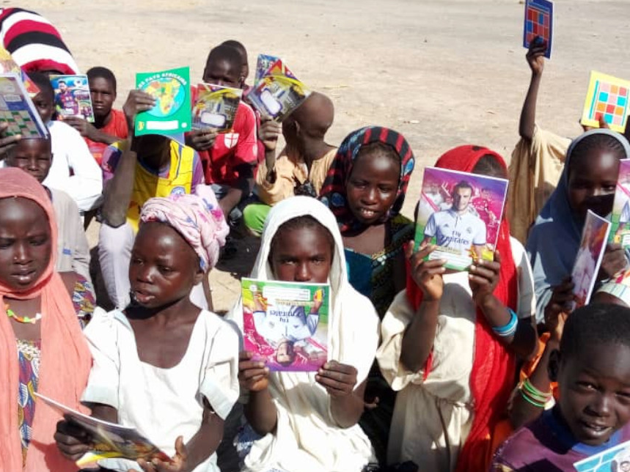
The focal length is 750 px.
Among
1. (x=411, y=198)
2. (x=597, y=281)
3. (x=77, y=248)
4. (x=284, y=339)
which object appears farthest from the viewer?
(x=411, y=198)

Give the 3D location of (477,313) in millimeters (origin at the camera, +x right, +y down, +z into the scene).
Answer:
(731, 347, 3365)

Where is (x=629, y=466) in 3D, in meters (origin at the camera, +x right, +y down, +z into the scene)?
(0.93, 0.68, 2.22)

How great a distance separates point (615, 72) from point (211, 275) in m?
11.0

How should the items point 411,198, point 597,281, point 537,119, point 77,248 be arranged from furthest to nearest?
point 537,119
point 411,198
point 77,248
point 597,281

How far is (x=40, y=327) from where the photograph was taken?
3.01m

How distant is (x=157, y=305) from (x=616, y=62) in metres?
14.4

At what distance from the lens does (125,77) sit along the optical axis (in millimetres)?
12494

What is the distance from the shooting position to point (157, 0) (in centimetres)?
2085

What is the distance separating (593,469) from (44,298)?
2.13 metres

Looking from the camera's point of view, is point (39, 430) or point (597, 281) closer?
point (39, 430)

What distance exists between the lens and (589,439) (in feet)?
8.14

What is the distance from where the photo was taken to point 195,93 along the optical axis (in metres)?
4.87

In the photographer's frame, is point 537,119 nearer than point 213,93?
No

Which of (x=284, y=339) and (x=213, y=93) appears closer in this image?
(x=284, y=339)

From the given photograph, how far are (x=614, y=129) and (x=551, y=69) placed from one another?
1010cm

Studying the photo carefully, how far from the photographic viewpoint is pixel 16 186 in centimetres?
300

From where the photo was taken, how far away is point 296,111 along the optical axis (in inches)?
219

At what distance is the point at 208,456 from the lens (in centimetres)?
311

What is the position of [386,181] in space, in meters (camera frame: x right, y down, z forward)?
(0.36, -0.28, 3.82)

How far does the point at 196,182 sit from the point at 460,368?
260cm

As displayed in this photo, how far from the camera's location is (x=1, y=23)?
643 centimetres

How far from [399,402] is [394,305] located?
525 millimetres
